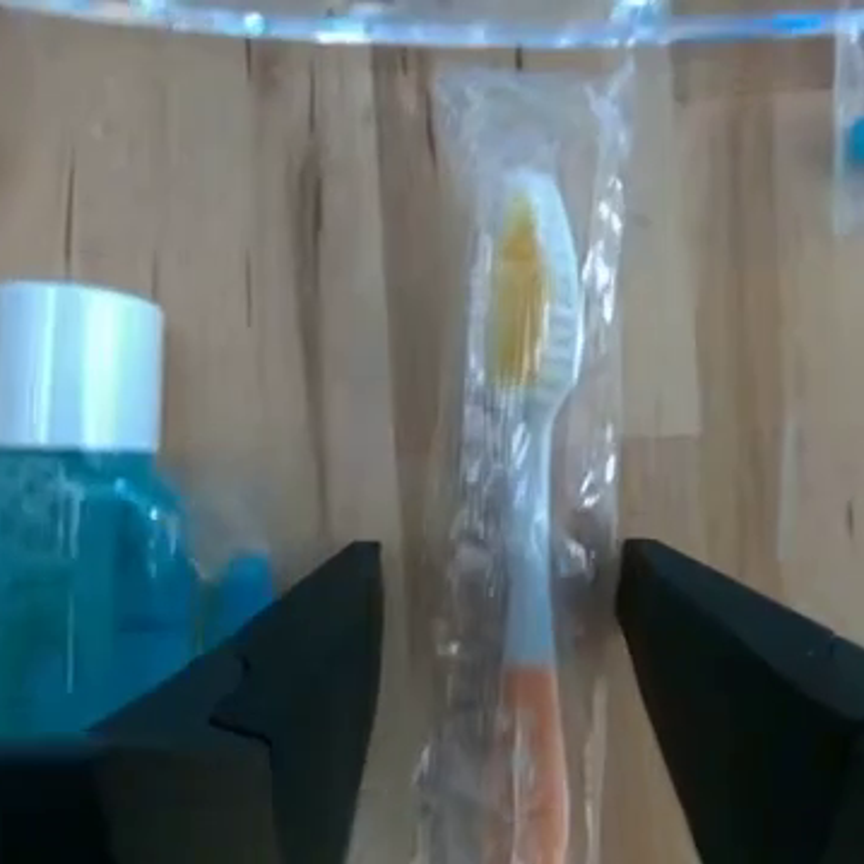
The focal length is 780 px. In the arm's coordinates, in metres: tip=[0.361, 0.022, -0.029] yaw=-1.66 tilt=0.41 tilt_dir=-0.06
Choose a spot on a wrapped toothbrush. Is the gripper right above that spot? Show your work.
Wrapped toothbrush: at (518, 458)
Where the gripper would land: (515, 564)
Error right in the picture: about -0.001 m
Error up in the picture: about 0.015 m
Picture right, in the arm's axes = (cos(yaw), sin(yaw)) = (cos(-1.66), sin(-1.66)) = (-0.089, -0.996)
Picture up, in the arm's axes = (-sin(yaw), cos(yaw)) = (0.996, -0.089)
Move = error right * picture right + error up * picture up = -0.001 * (-0.089, -0.996) + 0.015 * (0.996, -0.089) = (0.015, 0.000) m
Target = tip + move = (0.361, 0.022) + (0.015, 0.000) = (0.376, 0.022) m
Distance to move = sqrt(0.015^2 + 0.000^2) = 0.015 m
Lined up (within 0.02 m)? 0.015 < 0.02, so yes
